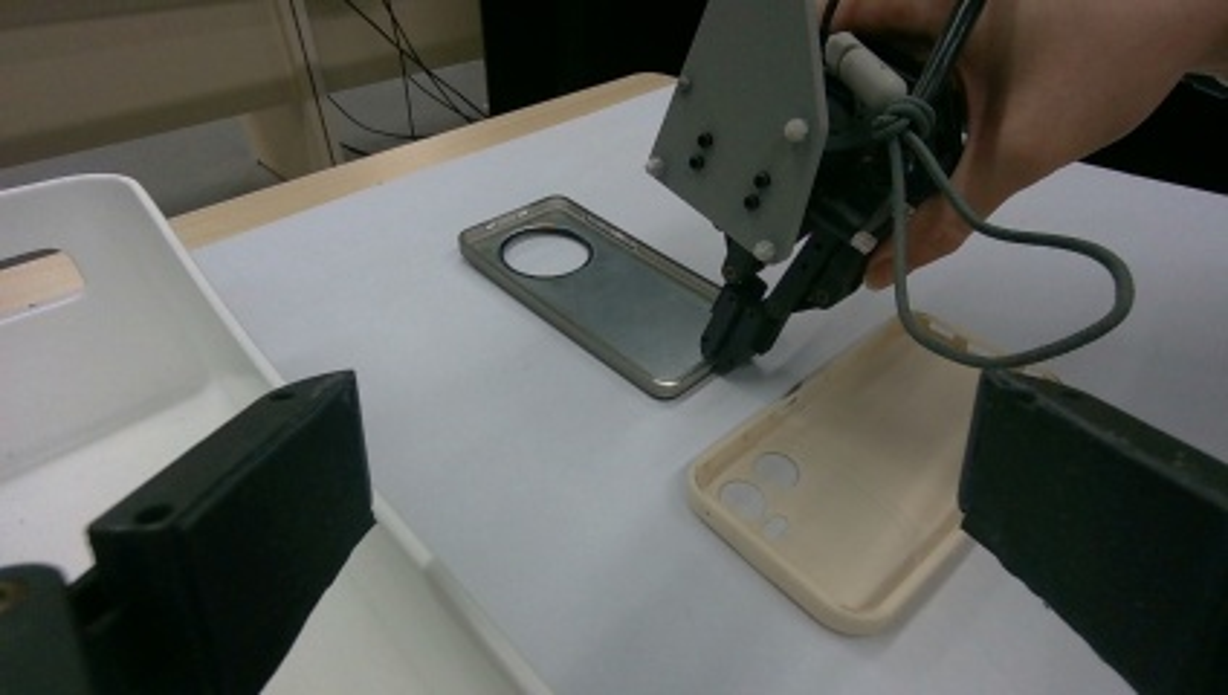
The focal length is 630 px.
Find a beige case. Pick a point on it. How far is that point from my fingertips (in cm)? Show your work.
Where the fingertips would meet: pixel (666, 389), depth ≈ 11.4 cm
Beige case: pixel (823, 485), depth ≈ 24.1 cm
Ahead = object depth - fingertip depth = 24.1 - 11.4 = 12.7 cm
Right of the fingertips ≈ 7.2 cm
Down from the fingertips ≈ 4.5 cm
Straight-line distance = sqrt(ahead^2 + right^2 + down^2) = sqrt(12.7^2 + 7.2^2 + 4.5^2) = 15.3 cm
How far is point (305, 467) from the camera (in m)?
0.076
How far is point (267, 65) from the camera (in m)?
1.454
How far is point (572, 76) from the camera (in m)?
1.469
